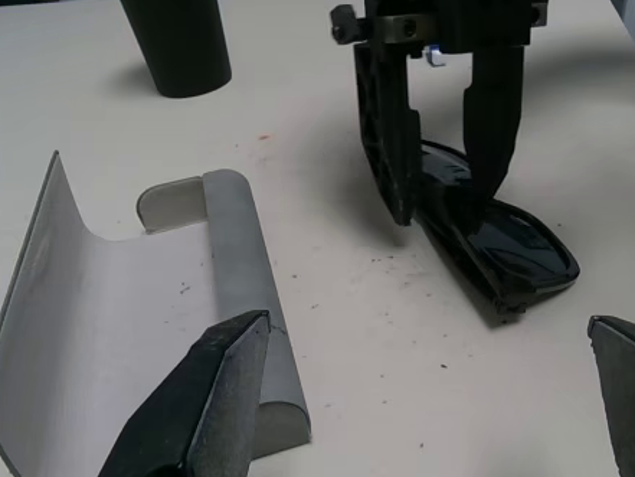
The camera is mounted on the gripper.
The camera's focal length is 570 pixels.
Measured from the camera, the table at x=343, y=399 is 19.1 cm away.
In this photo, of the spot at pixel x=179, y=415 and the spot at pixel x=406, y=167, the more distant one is the spot at pixel x=406, y=167.
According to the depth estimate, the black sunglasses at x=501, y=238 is 23.0 cm from the camera.
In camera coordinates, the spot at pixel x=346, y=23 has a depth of 21.7 cm.
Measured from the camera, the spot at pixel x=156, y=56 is 42.9 cm away.
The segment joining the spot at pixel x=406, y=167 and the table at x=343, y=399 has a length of 9.5 cm.
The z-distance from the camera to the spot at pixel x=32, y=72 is 56.0 cm.
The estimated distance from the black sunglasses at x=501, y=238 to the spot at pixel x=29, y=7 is 79.4 cm.
